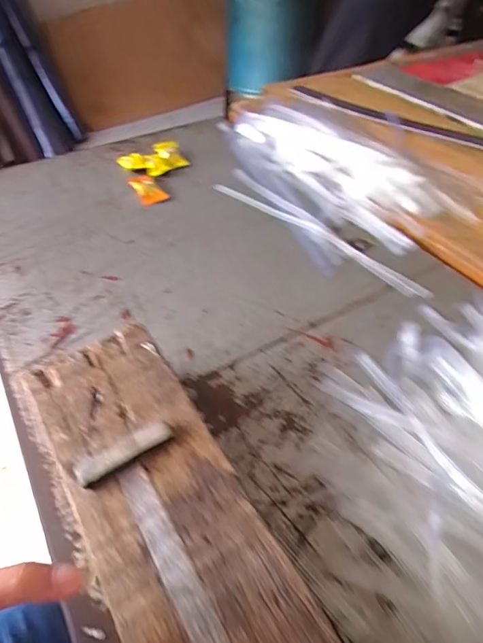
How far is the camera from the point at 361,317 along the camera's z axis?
33.0 centimetres

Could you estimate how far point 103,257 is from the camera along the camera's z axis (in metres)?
0.392

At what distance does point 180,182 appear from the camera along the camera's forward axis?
0.483 m

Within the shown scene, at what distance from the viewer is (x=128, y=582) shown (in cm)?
16.9

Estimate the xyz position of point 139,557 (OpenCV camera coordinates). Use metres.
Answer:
(-0.041, 0.094, 0.175)

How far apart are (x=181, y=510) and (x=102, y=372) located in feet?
0.292

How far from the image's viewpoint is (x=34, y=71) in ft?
7.204

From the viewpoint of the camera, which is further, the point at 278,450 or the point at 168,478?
the point at 278,450

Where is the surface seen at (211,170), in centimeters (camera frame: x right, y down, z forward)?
(-3.3, -16.6, 48.2)

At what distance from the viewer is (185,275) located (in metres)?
0.366

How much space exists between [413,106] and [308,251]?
36.1cm

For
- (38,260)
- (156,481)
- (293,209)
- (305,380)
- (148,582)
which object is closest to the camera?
(148,582)

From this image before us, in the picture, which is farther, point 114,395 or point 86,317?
point 86,317

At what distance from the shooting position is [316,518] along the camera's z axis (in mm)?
230

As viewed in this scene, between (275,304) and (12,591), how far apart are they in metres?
0.249

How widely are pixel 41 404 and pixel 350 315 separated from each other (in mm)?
219

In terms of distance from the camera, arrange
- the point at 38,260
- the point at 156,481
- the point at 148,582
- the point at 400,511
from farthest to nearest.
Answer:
the point at 38,260
the point at 400,511
the point at 156,481
the point at 148,582

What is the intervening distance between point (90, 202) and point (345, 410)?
338 mm

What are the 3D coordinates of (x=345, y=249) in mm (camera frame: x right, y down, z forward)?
(92, -64, 389)

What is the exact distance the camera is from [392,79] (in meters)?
0.662

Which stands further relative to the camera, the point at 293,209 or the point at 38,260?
the point at 293,209

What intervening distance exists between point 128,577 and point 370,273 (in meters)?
0.281

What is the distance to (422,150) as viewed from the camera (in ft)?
1.612
